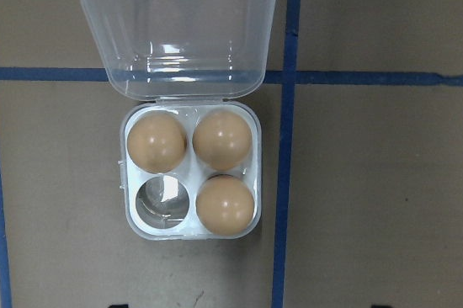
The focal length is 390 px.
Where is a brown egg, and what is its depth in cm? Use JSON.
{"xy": [226, 204], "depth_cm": 26.8}
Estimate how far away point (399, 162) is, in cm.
31.8
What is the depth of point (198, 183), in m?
0.295
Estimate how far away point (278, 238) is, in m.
0.332
